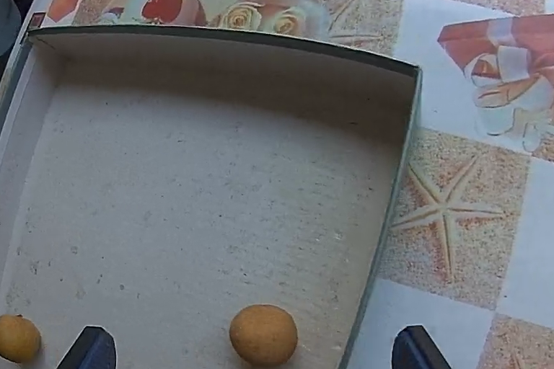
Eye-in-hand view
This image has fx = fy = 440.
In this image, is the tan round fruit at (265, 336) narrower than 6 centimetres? yes
